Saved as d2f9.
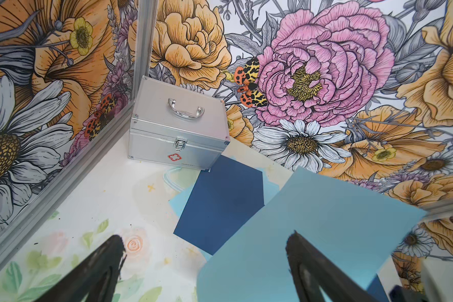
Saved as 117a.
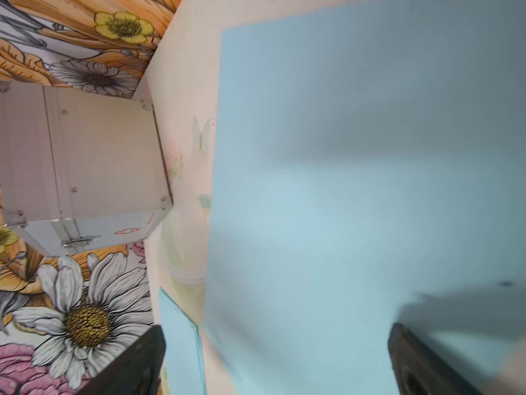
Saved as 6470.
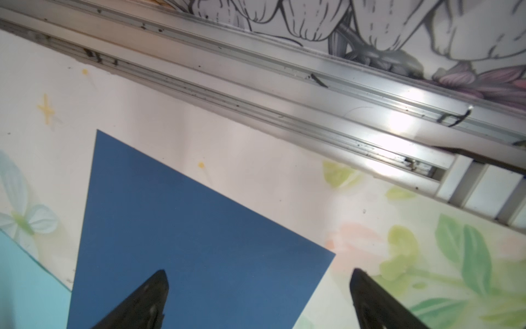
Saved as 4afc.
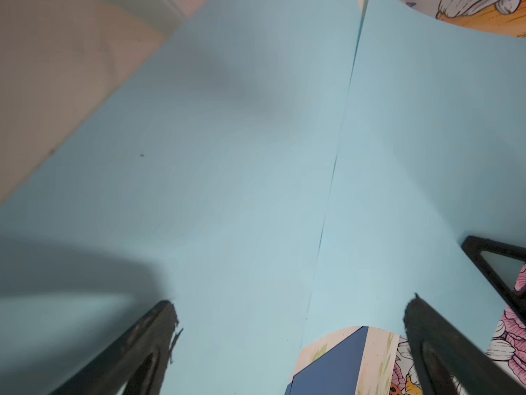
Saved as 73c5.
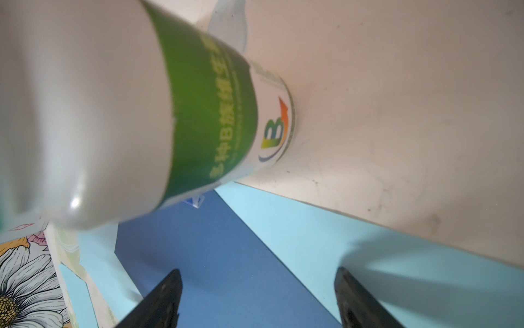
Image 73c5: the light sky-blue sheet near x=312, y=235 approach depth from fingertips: 17 millimetres.
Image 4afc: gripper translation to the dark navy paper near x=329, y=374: Right 40 millimetres, down 212 millimetres, forward 83 millimetres.
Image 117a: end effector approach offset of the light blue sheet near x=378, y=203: 30 millimetres.
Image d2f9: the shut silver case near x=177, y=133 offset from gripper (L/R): Left 73 millimetres.
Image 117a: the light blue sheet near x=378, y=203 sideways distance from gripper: Right 46 millimetres.
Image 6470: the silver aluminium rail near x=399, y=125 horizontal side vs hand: Right.
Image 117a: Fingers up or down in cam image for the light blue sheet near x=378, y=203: Up.
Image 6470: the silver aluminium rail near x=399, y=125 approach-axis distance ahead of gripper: 82 millimetres.
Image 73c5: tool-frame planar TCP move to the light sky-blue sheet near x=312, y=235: Right 31 millimetres, up 10 millimetres.
